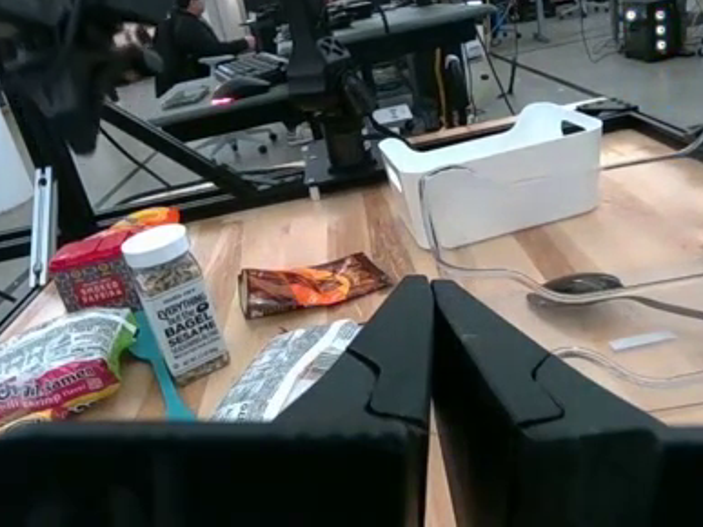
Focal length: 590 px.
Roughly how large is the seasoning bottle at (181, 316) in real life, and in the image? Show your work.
Real span ≈ 11.6 cm
Opposite edges: (150, 229), (203, 376)
Apparent span = √((203 - 150)² + (376 - 229)²) = 156 px
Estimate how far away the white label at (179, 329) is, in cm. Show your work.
Real span ≈ 4.1 cm
Opposite edges: (156, 338), (213, 318)
Apparent span = √((213 - 156)² + (338 - 318)²) = 60 px
Depth = focal length · real span / apparent span = 590 · 4.1 / 60 = 40.3 cm
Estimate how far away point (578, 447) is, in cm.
4.6
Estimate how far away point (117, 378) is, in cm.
41.4
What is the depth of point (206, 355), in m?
0.434
